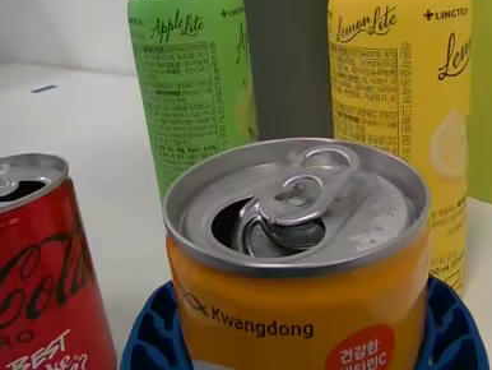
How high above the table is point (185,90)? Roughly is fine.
About 0.11 m
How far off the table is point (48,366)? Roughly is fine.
About 0.04 m
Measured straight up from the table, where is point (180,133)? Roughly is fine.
About 0.09 m
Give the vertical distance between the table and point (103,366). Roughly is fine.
About 0.02 m
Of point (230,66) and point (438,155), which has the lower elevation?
Point (438,155)
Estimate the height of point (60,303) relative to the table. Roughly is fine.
About 0.06 m
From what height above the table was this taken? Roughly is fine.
About 0.18 m
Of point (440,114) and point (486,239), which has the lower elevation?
Point (486,239)
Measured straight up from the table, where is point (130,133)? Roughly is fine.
About 0.00 m
